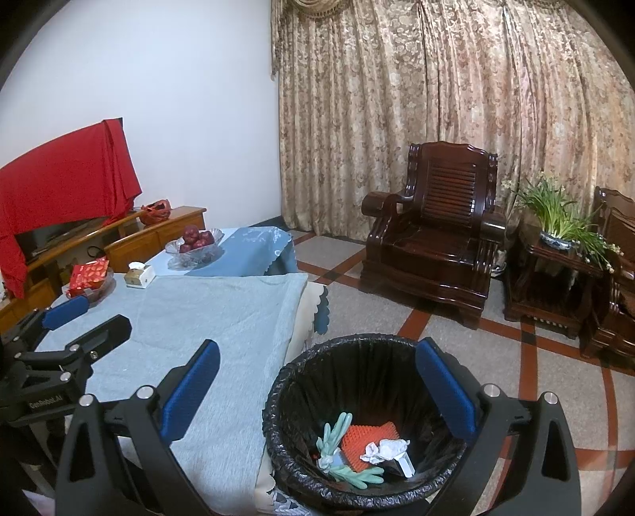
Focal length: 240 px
Operator: Please report the distance between the lens and the bin at column 278, row 401. Use a full sentence.
Robot: From the viewpoint of this photo, the bin at column 278, row 401 is 1.1 ft away.
Operator: Verify: the point at column 320, row 211 has smaller depth from the camera than the point at column 476, row 104.
Robot: no
Operator: camera to the point at column 438, row 329 distance pls
Use a full sentence.
Robot: The point at column 438, row 329 is at a depth of 3.9 ft.
Operator: Please report the distance between the lens and the point at column 409, row 98. Use a full sentence.
Robot: The depth at the point at column 409, row 98 is 5.0 ft.
Operator: Find the real distance, not the image one, between the point at column 410, row 103 and the bin at column 278, row 401. Use a full sentence.
Robot: The 3D distance between the point at column 410, row 103 and the bin at column 278, row 401 comes to 7.1 ft.
